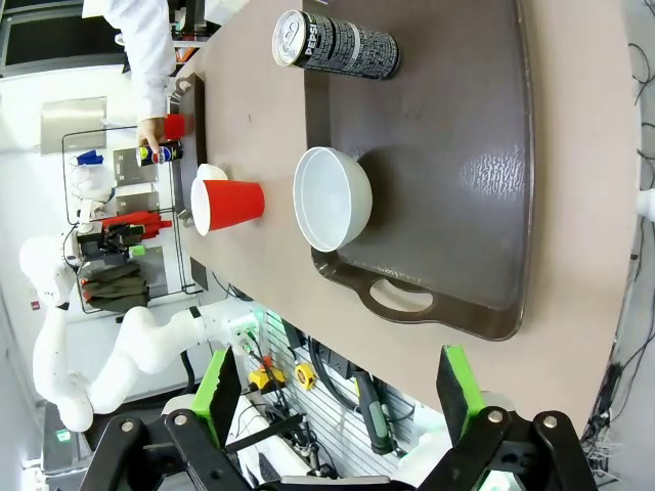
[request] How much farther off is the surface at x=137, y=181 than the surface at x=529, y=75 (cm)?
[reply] about 347.9cm
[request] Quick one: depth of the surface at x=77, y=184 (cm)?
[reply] about 326.1cm
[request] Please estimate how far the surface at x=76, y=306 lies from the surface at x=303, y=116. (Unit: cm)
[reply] about 414.8cm
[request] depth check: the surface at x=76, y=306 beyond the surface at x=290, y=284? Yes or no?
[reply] yes
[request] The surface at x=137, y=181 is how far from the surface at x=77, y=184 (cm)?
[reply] about 70.5cm
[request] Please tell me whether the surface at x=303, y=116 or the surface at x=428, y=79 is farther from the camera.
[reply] the surface at x=303, y=116
